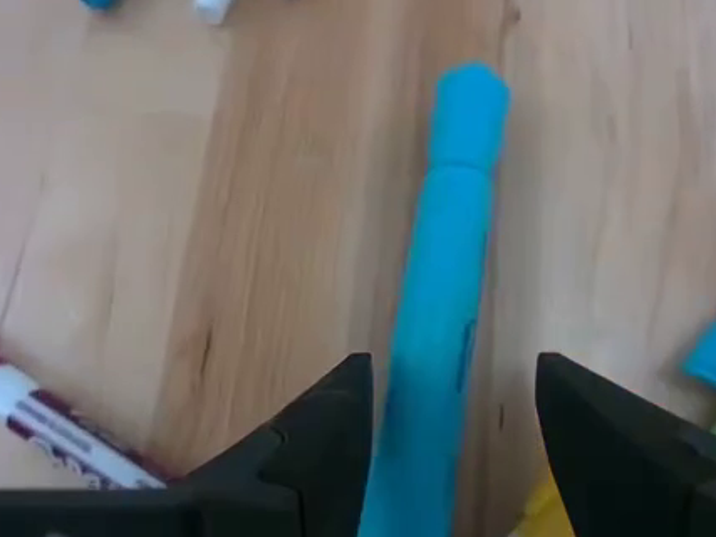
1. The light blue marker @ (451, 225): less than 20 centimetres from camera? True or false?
true
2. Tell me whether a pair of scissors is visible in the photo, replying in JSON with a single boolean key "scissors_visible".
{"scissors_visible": false}
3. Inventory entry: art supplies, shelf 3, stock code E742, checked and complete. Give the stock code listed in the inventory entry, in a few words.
E742
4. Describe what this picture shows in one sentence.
A light blue marker lies on a wooden surface between two black gripper fingers, with a white and dark red marker and parts of other colorful objects around it.
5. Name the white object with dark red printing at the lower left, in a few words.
a marker
